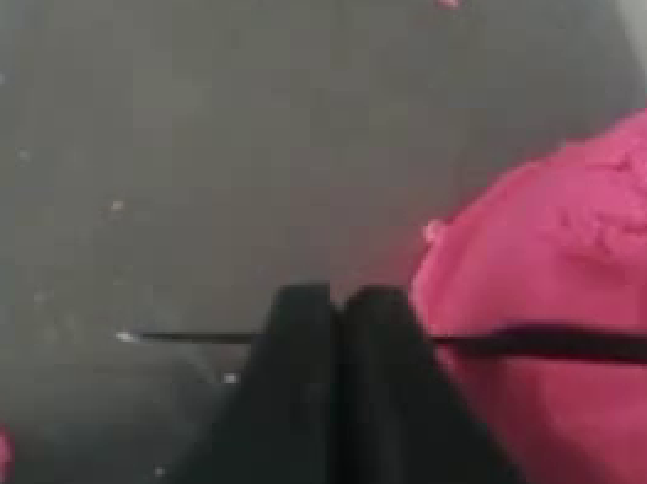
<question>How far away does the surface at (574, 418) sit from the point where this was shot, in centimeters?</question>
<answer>About 12.6 cm.</answer>
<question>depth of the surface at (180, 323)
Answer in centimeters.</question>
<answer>Maybe 14.4 cm.</answer>
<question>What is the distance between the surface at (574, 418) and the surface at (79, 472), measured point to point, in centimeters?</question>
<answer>That's roughly 5.3 cm.</answer>
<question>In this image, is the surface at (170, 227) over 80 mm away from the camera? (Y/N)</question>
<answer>Y</answer>
